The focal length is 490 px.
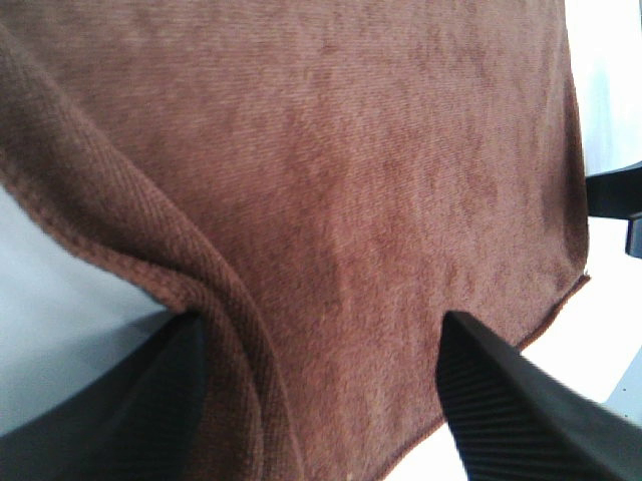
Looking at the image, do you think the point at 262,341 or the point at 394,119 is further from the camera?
the point at 394,119

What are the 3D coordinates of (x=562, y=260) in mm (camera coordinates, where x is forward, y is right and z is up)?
(284, 138, -24)

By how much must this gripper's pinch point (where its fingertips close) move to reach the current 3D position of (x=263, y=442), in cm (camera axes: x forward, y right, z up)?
(0.6, -1.4, -2.5)

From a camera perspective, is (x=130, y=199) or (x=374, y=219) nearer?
(x=130, y=199)

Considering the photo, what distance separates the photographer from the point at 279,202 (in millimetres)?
138

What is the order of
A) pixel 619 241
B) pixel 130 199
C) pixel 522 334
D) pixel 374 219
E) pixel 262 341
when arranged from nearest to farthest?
pixel 130 199 < pixel 262 341 < pixel 374 219 < pixel 522 334 < pixel 619 241

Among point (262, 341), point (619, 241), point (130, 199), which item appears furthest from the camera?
point (619, 241)

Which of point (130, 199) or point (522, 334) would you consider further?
point (522, 334)

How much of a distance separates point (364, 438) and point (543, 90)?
0.197m

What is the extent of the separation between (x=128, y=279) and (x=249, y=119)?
51mm

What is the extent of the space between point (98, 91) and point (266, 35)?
4.9 cm

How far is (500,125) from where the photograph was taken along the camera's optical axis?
0.228 m

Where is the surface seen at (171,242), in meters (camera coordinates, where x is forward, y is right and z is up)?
(0.110, -0.033, -0.005)

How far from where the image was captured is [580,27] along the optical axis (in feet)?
0.964

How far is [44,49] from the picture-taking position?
0.318ft

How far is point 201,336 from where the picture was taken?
0.116 m

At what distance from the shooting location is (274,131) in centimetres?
13.6

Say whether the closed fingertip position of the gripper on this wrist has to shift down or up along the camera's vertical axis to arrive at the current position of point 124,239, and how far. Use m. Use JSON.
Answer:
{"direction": "up", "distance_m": 0.027}

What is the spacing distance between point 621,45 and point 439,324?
27.7 centimetres

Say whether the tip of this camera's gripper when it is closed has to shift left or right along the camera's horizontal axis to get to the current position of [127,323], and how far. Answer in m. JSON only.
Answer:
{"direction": "left", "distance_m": 0.042}

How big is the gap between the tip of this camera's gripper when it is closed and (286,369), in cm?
2.4

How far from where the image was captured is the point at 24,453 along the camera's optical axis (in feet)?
0.212

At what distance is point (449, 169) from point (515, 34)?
8.6 cm

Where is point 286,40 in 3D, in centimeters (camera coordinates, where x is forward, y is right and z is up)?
(13.9, -0.9, 5.0)

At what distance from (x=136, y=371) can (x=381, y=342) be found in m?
0.099

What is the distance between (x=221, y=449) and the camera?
120 mm

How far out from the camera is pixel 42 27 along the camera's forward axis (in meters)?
0.097
